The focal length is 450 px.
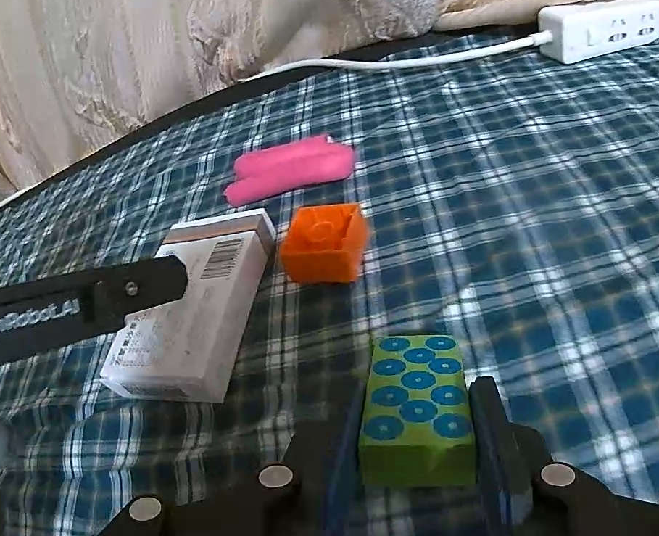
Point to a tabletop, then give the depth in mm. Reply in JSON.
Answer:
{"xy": [636, 215], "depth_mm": 171}

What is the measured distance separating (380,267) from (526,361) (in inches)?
3.15

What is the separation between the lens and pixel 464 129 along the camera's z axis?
0.259m

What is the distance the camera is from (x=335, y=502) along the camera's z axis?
84 mm

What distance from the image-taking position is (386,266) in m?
0.200

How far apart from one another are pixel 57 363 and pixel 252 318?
141 mm

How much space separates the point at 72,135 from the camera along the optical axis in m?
0.454

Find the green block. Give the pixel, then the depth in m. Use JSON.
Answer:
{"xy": [419, 410], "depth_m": 0.113}

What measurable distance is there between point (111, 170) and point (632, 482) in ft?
1.539

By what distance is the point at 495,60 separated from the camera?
1.061 feet

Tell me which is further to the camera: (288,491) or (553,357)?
(553,357)

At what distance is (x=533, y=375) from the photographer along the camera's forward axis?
0.141 meters

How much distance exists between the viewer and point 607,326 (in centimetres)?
14.1

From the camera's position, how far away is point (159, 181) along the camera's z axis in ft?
1.105

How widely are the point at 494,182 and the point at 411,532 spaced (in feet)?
0.566

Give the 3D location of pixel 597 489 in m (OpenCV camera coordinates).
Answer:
(0.048, 0.043, 0.065)

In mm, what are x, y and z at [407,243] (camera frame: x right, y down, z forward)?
(36, -12, 207)

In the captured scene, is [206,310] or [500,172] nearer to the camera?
[206,310]
